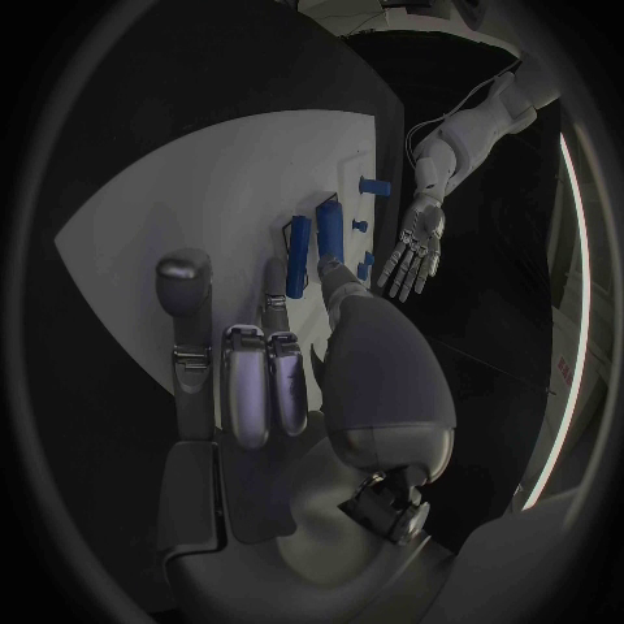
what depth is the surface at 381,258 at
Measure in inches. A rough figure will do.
19
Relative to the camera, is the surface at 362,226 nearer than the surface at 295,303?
nope
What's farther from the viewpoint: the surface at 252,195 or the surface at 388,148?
surface at 388,148
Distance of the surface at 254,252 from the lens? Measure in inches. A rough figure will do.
5
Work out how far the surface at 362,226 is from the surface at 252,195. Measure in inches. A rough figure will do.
6
